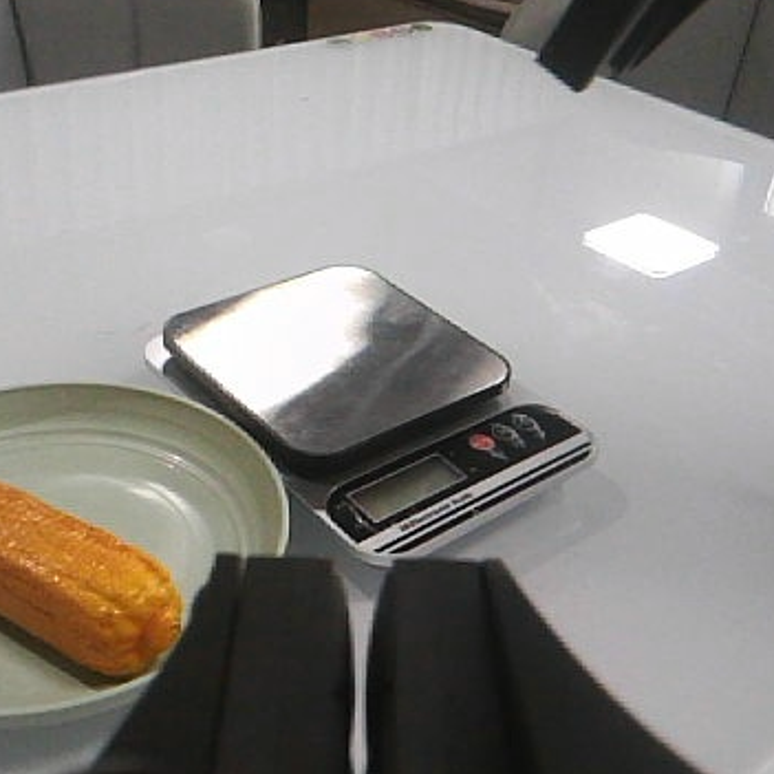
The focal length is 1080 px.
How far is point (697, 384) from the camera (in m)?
0.616
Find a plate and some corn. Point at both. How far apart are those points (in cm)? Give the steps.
Plate: pixel (144, 464), depth ≈ 50.9 cm
Corn: pixel (49, 572), depth ≈ 39.9 cm
Difference in the image plane ≈ 3.3 cm
Depth difference = 50.9 - 39.9 = 11.0 cm
Total distance = sqrt(difference in the image plane^2 + depth difference^2) = sqrt(3.3^2 + 11.0^2) = 11.5 cm
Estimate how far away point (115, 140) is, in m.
0.866
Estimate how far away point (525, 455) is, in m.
0.510
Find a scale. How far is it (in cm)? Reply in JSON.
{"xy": [384, 413], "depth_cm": 50.5}
